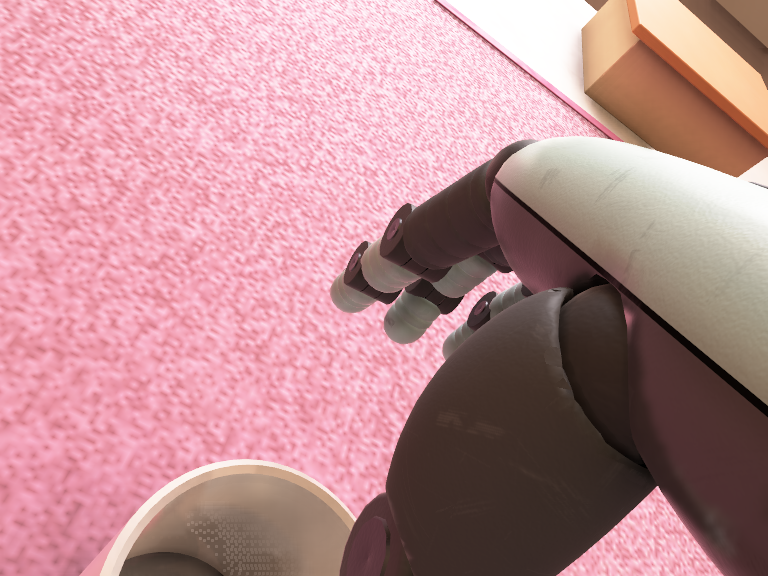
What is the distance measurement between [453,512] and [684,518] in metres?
0.028

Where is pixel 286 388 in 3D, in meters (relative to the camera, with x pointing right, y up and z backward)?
(-0.046, -0.047, -0.307)

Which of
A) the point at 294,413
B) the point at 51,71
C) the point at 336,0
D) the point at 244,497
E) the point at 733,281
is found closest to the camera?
the point at 733,281

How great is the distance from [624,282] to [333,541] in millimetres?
150

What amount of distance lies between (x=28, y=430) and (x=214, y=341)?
85mm

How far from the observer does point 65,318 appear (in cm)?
26.6

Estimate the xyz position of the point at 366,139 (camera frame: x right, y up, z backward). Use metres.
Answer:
(-0.012, 0.103, -0.452)

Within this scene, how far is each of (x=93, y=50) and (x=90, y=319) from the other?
0.167 meters

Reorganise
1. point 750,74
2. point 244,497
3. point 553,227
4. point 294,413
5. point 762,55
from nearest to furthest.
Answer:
point 553,227 < point 244,497 < point 294,413 < point 750,74 < point 762,55

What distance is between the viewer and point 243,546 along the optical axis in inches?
8.79

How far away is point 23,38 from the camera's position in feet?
1.085

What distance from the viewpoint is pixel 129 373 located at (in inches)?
10.57

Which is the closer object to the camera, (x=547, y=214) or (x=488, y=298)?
(x=547, y=214)

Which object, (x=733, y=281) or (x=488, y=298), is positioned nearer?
(x=733, y=281)

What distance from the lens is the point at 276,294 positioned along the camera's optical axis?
334 millimetres

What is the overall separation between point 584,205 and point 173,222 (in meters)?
0.268

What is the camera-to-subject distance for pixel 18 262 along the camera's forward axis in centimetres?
26.7

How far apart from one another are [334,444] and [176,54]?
24.9cm

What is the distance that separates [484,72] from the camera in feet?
2.035

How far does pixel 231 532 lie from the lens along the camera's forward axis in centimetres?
21.9

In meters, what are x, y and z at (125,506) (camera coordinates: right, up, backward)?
(-0.095, -0.080, -0.241)

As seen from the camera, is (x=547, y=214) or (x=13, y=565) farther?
(x=13, y=565)

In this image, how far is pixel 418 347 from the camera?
37.1cm
